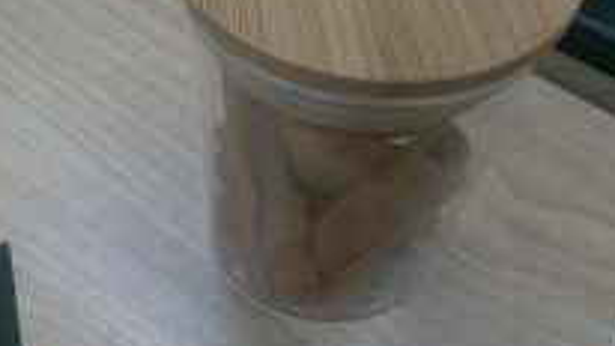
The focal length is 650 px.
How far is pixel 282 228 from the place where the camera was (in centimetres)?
11.6

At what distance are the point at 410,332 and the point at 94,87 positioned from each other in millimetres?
100

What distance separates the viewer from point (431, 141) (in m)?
0.097

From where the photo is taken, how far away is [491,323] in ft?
0.432

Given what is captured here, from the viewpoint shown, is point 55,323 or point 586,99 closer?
point 55,323

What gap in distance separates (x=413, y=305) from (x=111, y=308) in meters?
0.061

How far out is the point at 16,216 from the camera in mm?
141

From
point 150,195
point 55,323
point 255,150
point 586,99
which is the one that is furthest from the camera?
point 586,99

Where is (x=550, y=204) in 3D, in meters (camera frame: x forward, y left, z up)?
(0.150, -0.054, -0.007)

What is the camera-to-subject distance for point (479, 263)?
0.140 m

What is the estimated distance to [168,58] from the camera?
17.4 centimetres

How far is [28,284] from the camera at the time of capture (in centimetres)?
13.0

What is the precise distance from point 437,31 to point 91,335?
3.39 inches

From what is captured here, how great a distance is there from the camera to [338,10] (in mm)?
90

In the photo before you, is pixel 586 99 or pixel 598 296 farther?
pixel 586 99

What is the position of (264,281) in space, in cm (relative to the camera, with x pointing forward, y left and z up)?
(12.6, 0.9, -2.1)

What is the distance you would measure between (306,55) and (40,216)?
85 millimetres

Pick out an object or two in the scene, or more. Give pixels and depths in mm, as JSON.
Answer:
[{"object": "jar", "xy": [374, 90], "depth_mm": 85}]
